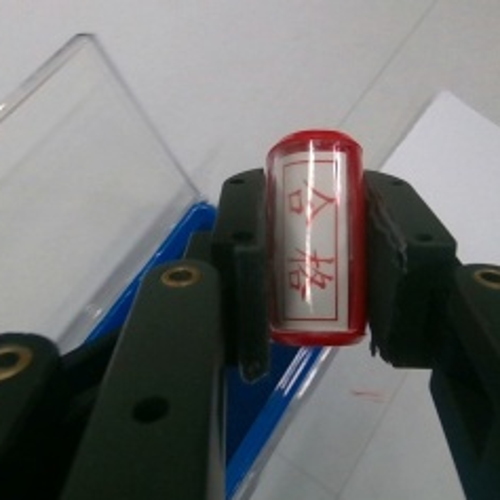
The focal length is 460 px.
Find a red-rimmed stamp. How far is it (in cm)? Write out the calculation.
Pixel: (315, 241)
Opposite edges: (315, 131), (315, 344)
Size in the image = 344 − 131 = 213 px
True size ≈ 4.7 cm
Depth = focal length × true size / size in the image = 460 × 4.7 / 213 = 10.2 cm
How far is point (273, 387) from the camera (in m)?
0.18
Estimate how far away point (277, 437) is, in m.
0.19
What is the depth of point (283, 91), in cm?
24.9
